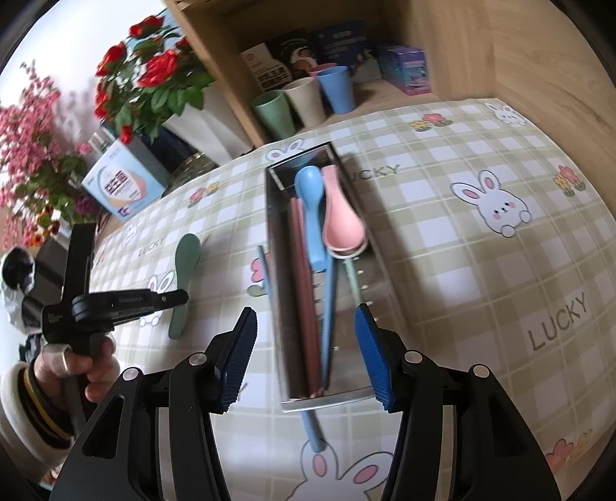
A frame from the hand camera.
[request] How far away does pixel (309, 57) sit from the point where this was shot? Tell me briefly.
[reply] 43.6 centimeters from the camera.
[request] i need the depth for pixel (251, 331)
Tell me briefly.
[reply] It's roughly 10.9 centimeters from the lens.
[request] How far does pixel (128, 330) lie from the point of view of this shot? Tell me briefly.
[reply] Depth: 30.3 centimeters.
